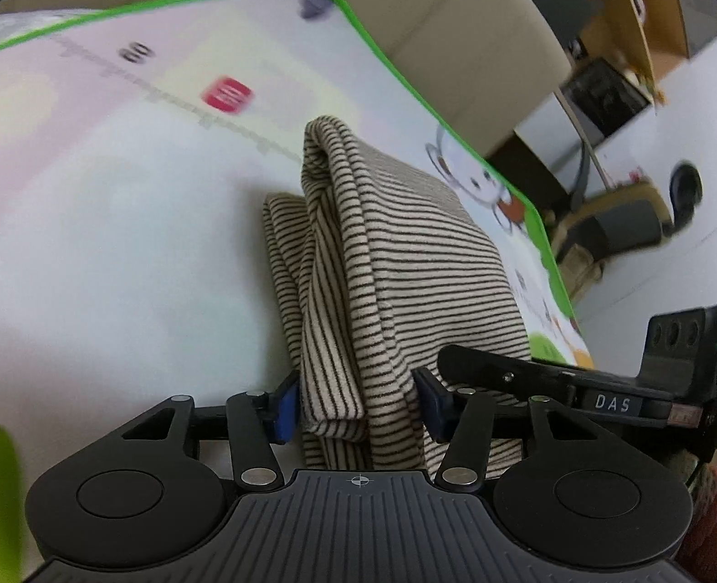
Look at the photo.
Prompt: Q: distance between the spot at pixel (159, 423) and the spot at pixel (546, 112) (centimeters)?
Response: 90.5

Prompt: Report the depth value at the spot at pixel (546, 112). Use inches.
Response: 25.7

